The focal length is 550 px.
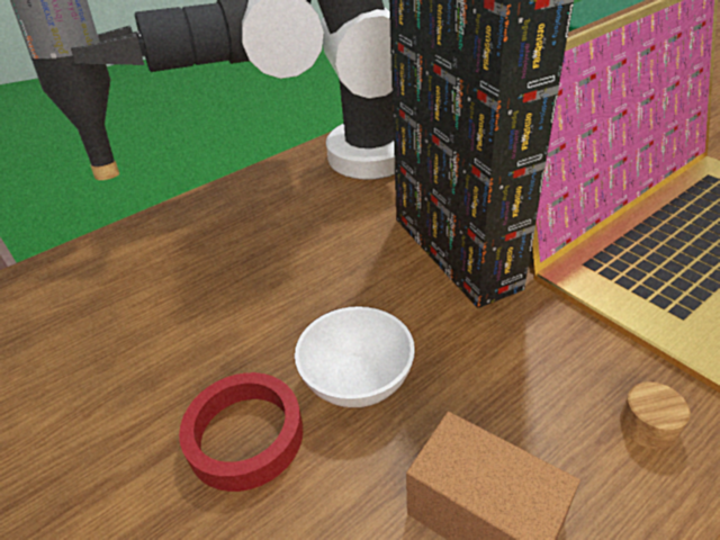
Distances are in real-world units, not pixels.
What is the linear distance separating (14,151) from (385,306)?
2454 mm

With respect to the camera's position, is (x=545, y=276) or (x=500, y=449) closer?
(x=500, y=449)

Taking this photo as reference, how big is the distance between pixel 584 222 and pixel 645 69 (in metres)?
0.18

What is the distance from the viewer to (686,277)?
0.56 meters

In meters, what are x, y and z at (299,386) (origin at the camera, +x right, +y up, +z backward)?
(-0.056, -0.108, -0.506)

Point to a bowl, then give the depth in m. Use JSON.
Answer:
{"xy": [354, 356], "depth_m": 0.524}

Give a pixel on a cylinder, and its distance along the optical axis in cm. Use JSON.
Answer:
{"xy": [654, 415], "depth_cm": 42.3}

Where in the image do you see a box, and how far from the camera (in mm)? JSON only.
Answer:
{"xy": [485, 487], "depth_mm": 357}

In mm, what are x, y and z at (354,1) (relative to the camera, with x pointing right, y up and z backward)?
(-6, 314, -641)

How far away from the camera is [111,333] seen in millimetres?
576

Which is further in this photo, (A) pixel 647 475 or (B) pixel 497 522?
(A) pixel 647 475

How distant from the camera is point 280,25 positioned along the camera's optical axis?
662 millimetres

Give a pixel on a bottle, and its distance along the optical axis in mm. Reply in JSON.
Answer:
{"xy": [66, 77], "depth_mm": 614}

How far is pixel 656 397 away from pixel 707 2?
0.49m

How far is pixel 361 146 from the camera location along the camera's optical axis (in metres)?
0.77

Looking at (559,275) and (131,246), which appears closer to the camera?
(559,275)

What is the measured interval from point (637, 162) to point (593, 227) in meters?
0.10

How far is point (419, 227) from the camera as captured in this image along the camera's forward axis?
63.5 centimetres

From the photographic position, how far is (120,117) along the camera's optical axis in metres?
2.60

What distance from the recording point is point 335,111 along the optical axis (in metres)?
2.48

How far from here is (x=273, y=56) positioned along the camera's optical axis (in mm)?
683
